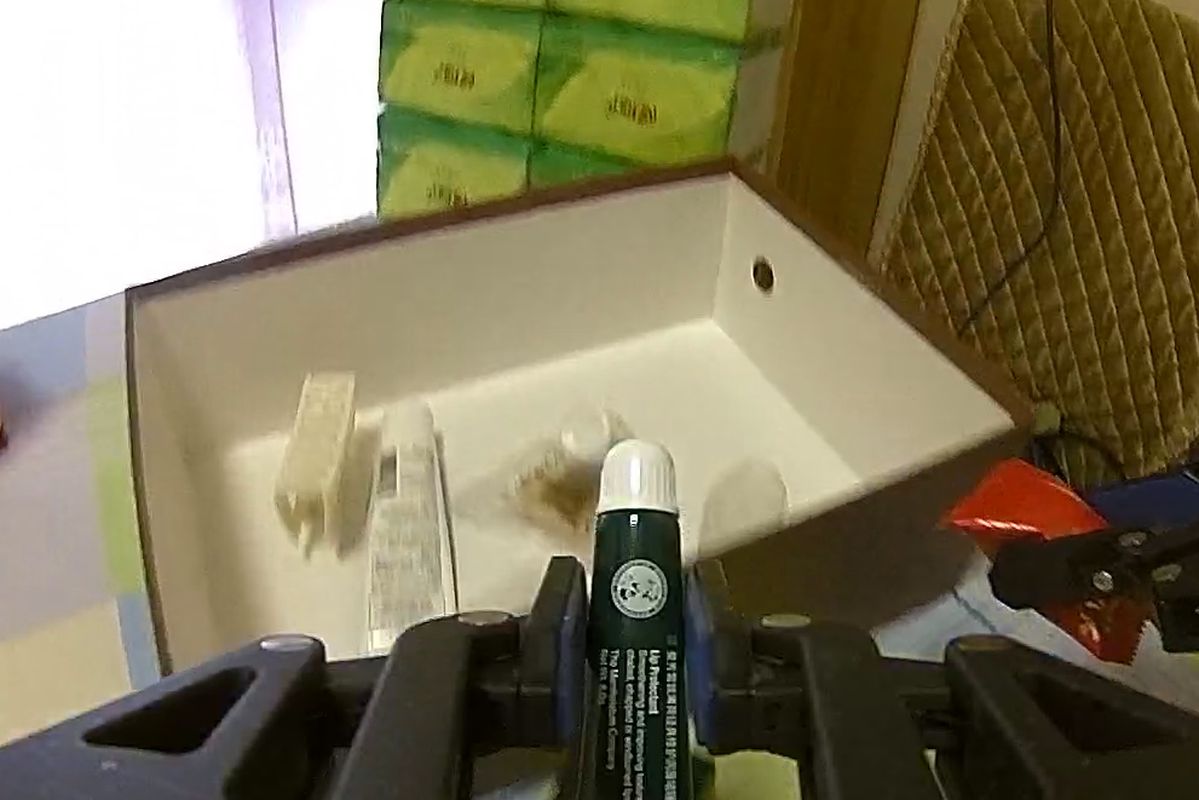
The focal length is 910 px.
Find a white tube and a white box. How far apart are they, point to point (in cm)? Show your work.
White tube: pixel (408, 539), depth: about 40.5 cm
White box: pixel (670, 299), depth: about 55.5 cm
Offset across the image: about 17.4 cm
Depth offset = 55.5 - 40.5 = 15.0 cm
Straight-line distance = sqrt(offset across the image^2 + depth offset^2) = sqrt(17.4^2 + 15.0^2) = 23.0 cm
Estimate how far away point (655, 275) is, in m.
0.537
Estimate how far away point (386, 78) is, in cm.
60.1
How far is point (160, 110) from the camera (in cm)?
123.5
